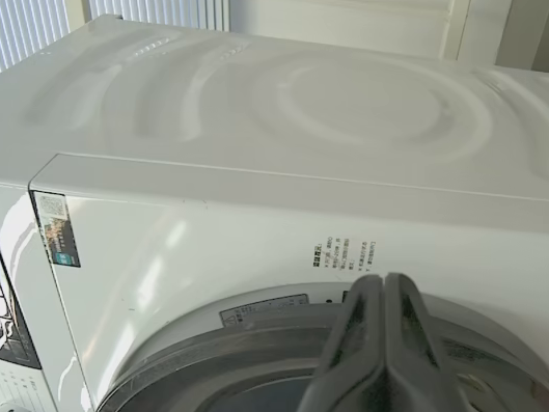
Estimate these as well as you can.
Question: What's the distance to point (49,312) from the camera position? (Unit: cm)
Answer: Roughly 47cm.

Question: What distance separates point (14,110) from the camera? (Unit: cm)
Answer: 52cm.

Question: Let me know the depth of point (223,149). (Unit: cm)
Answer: It's about 47cm away.

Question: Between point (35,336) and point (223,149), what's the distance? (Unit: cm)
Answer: It comes to 24cm.

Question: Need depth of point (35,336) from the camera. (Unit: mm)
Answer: It's 486mm away.

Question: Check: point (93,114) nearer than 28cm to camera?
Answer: Nope.

